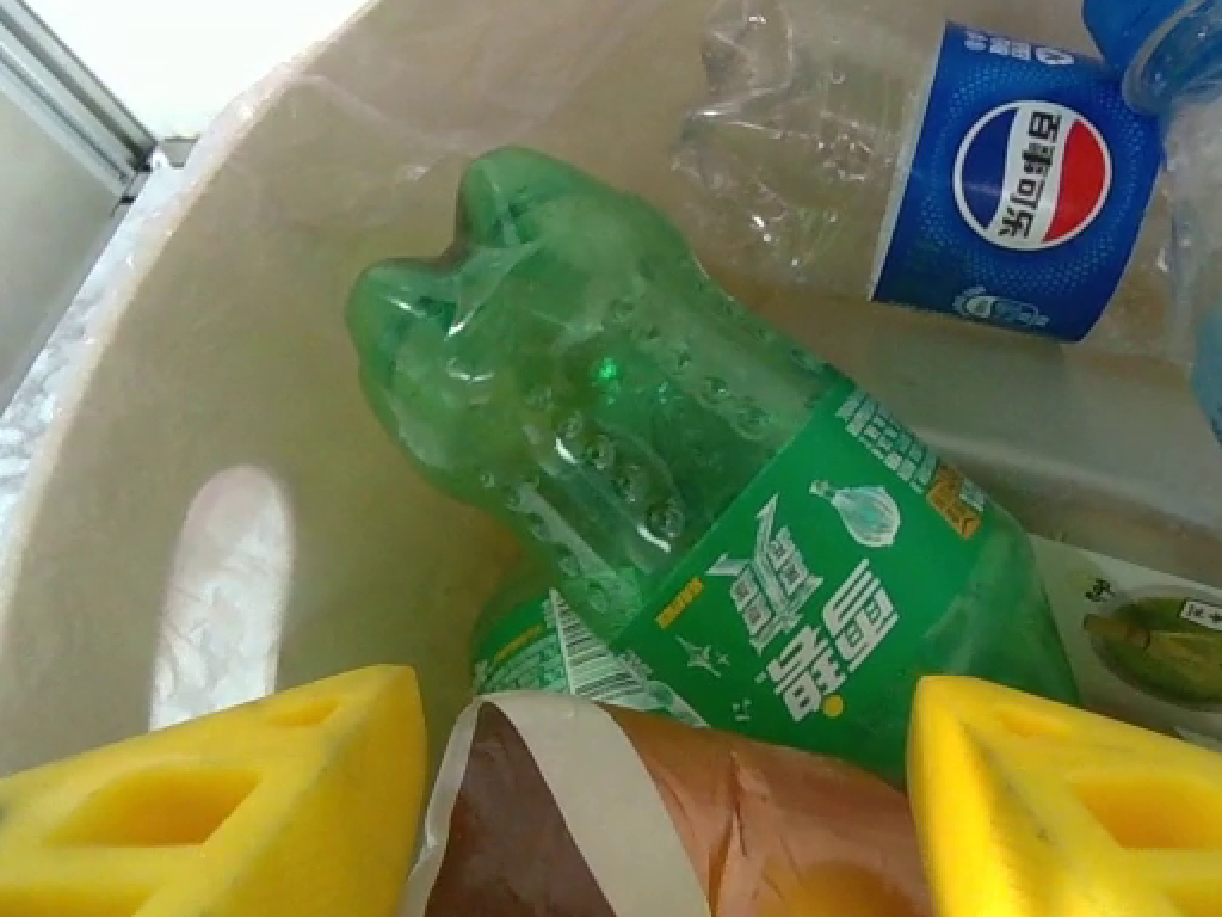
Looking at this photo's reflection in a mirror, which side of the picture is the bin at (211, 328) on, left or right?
Right
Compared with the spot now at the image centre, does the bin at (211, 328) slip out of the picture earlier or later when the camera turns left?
Later
